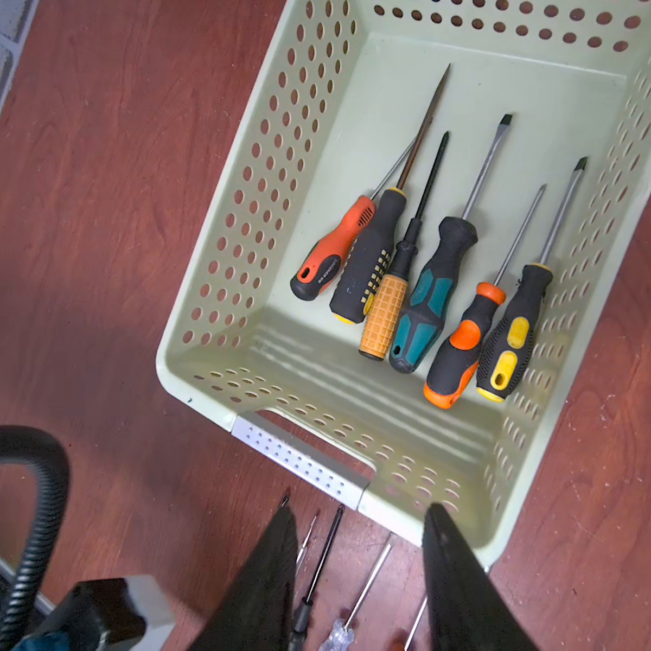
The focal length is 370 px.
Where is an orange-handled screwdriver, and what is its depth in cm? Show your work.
Position in the image: (454, 364)
Opposite edges: (435, 404), (545, 184)
Span in pixels = sqrt((545 - 435)**2 + (404 - 184)**2) = 246 px
Actual span ~ 15.5 cm
Depth = focal length * actual span / span in pixels = 370 * 15.5 / 246 = 23.3 cm
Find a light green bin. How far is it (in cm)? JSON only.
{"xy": [584, 66], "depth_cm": 24.3}
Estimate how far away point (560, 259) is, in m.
0.24
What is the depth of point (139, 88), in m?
0.36
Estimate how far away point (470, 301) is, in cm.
25.2
